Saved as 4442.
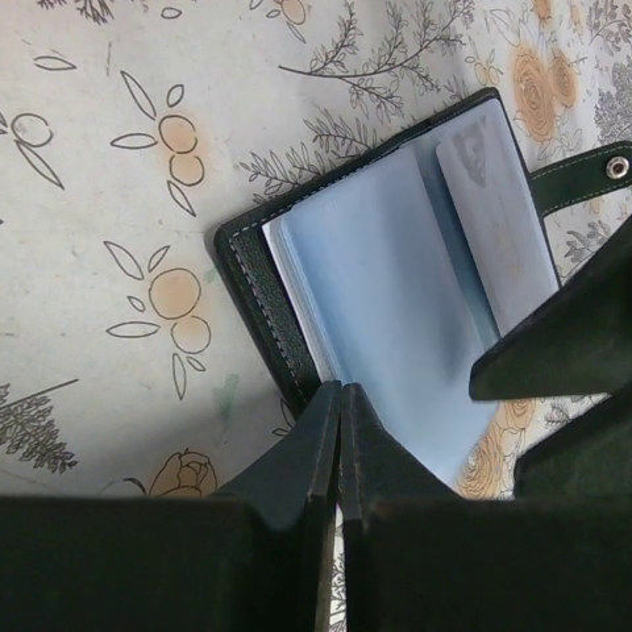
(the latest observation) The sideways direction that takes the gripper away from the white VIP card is left.
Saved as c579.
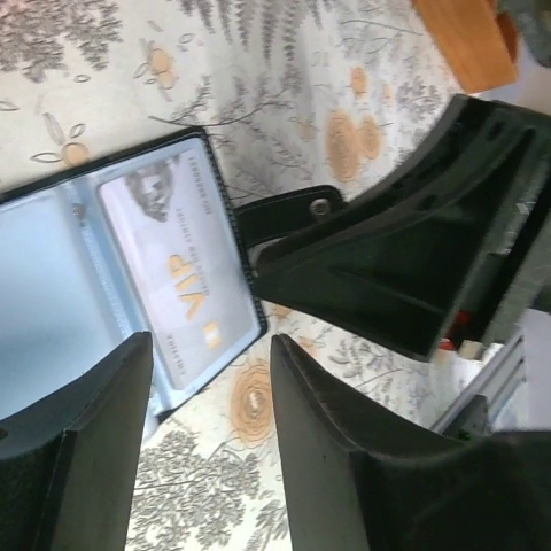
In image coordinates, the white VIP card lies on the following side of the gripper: left.
